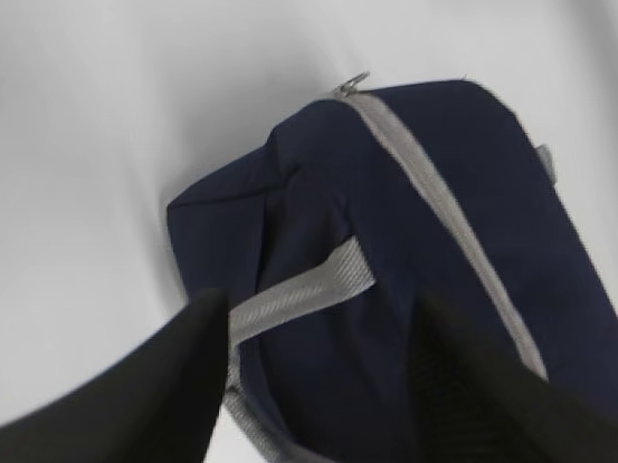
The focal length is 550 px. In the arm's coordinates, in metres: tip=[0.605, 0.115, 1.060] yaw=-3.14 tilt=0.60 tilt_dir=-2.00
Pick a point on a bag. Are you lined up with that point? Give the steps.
Bag: at (389, 194)
Spot straight below the gripper: (236, 339)
Gap right in the image: about 0.054 m
Gap up in the image: about 0.062 m
Image right, in the arm's axes = (cos(yaw), sin(yaw)) = (cos(-3.14), sin(-3.14)) = (-1.000, -0.002)
Image up, in the arm's axes = (-sin(yaw), cos(yaw)) = (0.002, -1.000)
Move = gap right * image right + gap up * image up = 0.054 * (-1.000, -0.002) + 0.062 * (0.002, -1.000) = (-0.054, -0.062) m
Target = tip + move = (0.605, 0.115) + (-0.054, -0.062) = (0.551, 0.053) m
Length of the move = sqrt((-0.054)^2 + (-0.062)^2) = 0.082 m
Lined up (within 0.02 m)? 0.082 >= 0.02, so no
